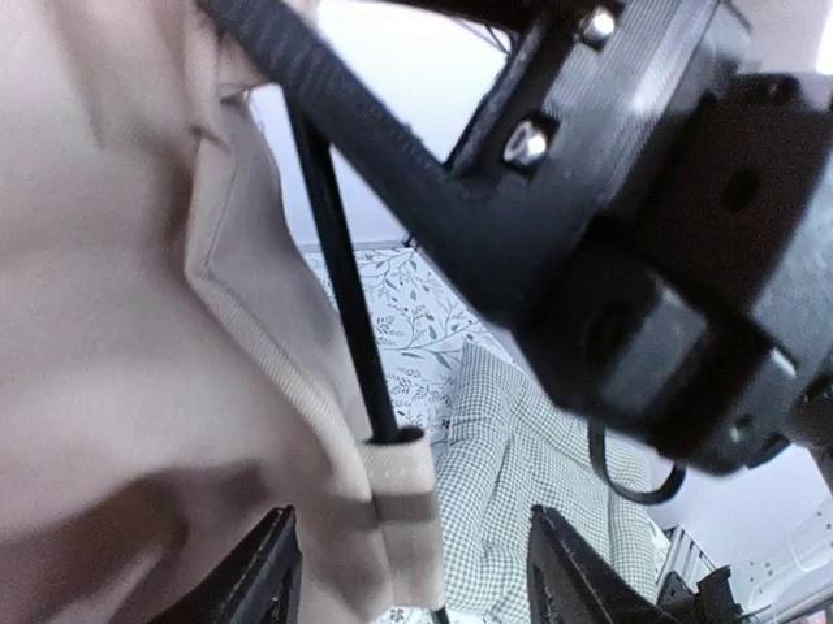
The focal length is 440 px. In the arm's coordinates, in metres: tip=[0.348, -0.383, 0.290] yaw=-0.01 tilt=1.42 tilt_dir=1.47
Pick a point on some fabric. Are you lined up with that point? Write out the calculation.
Fabric: at (516, 455)
Where the gripper would land if lowered vertically: (400, 540)
Gap right in the image ≈ 0.274 m
Gap up in the image ≈ 0.256 m
Image right, in the arm's axes = (cos(yaw), sin(yaw)) = (cos(-0.01), sin(-0.01)) = (1.000, -0.010)
Image up, in the arm's axes = (-sin(yaw), cos(yaw)) = (0.010, 1.000)
Move = gap right · image right + gap up · image up = 0.274 · (1.000, -0.010) + 0.256 · (0.010, 1.000) = (0.277, 0.253) m
Target = tip + move = (0.348, -0.383) + (0.277, 0.253) = (0.625, -0.130) m
Distance to move = √(0.277² + 0.253²) = 0.375 m
Lined up (within 0.02 m)? 0.375 ≥ 0.02, so no
